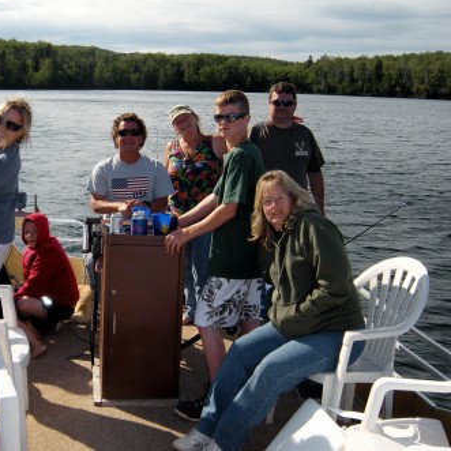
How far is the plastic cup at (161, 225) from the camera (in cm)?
317.8
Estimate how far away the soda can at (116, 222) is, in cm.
319.5
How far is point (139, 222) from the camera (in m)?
3.152
